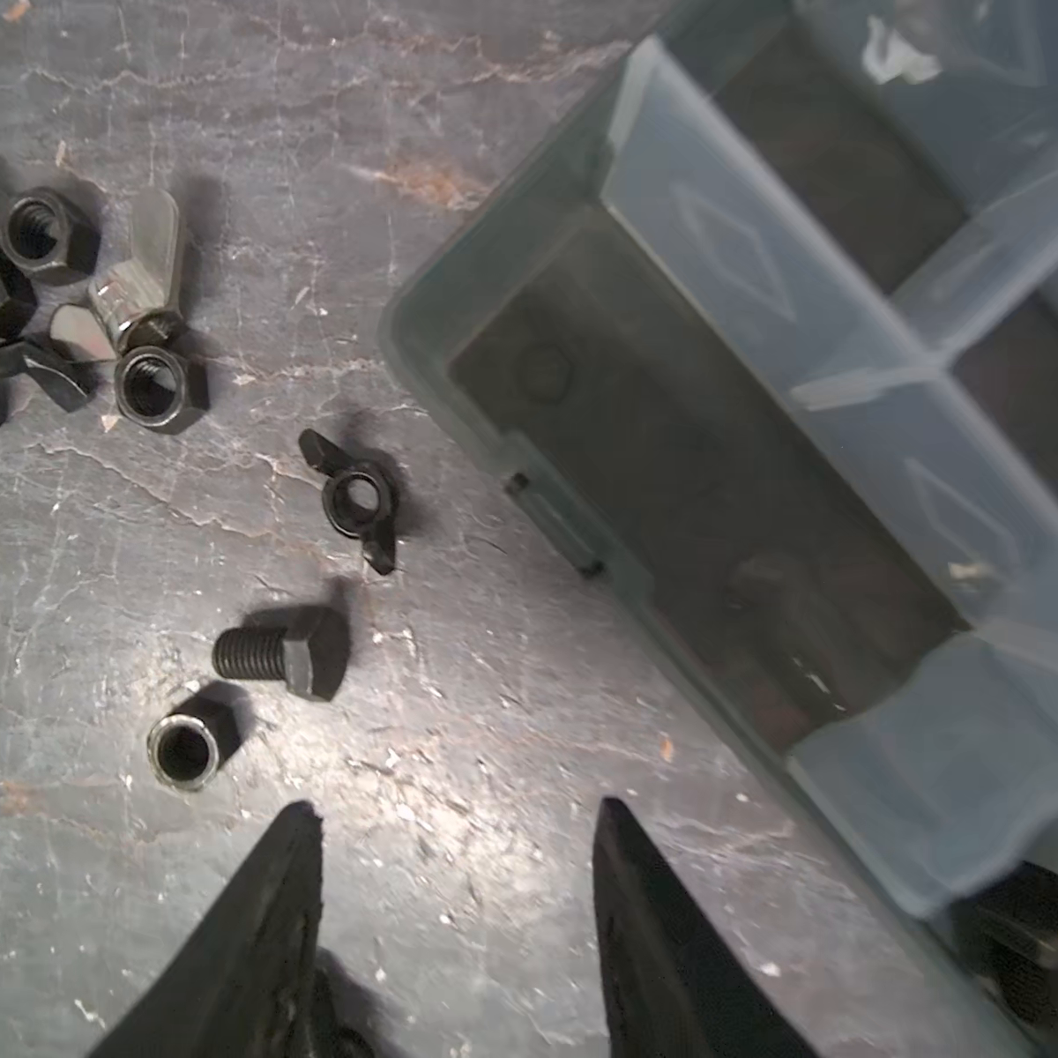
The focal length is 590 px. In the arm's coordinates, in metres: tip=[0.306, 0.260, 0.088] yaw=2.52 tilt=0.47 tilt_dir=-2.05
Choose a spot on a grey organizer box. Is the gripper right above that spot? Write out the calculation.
Grey organizer box: at (706, 184)
Spot straight below the gripper: (480, 702)
Gap right in the image ≈ 0.044 m
Gap up in the image ≈ 0.108 m
Image right, in the arm's axes = (cos(yaw), sin(yaw)) = (cos(2.52), sin(2.52)) = (-0.813, 0.582)
Image up, in the arm's axes = (-sin(yaw), cos(yaw)) = (-0.582, -0.813)
Move = gap right · image right + gap up · image up = 0.044 · (-0.813, 0.582) + 0.108 · (-0.582, -0.813) = (-0.099, -0.062) m
Target = tip + move = (0.306, 0.260) + (-0.099, -0.062) = (0.207, 0.198) m
Length of the move = √((-0.099)² + (-0.062)²) = 0.117 m
Lined up (within 0.02 m)? 0.117 ≥ 0.02, so no
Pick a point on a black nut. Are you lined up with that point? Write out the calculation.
Black nut: at (189, 749)
Spot straight below the gripper: (480, 702)
Gap right in the image ≈ -0.083 m
Gap up in the image ≈ -0.014 m
Image right, in the arm's axes = (cos(yaw), sin(yaw)) = (cos(2.52), sin(2.52)) = (-0.813, 0.582)
Image up, in the arm's axes = (-sin(yaw), cos(yaw)) = (-0.582, -0.813)
Move = gap right · image right + gap up · image up = -0.083 · (-0.813, 0.582) + (-0.014) · (-0.582, -0.813) = (0.076, -0.037) m
Target = tip + move = (0.306, 0.260) + (0.076, -0.037) = (0.382, 0.223) m
Length of the move = √(0.076² + (-0.037)²) = 0.085 m
Lined up (within 0.02 m)? 0.085 ≥ 0.02, so no
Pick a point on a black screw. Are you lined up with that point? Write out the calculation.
Black screw: at (280, 658)
Spot straight below the gripper: (480, 702)
Gap right in the image ≈ -0.052 m
Gap up in the image ≈ 0.014 m
Image right, in the arm's axes = (cos(yaw), sin(yaw)) = (cos(2.52), sin(2.52)) = (-0.813, 0.582)
Image up, in the arm's axes = (-sin(yaw), cos(yaw)) = (-0.582, -0.813)
Move = gap right · image right + gap up · image up = -0.052 · (-0.813, 0.582) + 0.014 · (-0.582, -0.813) = (0.034, -0.042) m
Target = tip + move = (0.306, 0.260) + (0.034, -0.042) = (0.340, 0.218) m
Length of the move = √(0.034² + (-0.042)²) = 0.054 m
Lined up (within 0.02 m)? 0.054 ≥ 0.02, so no
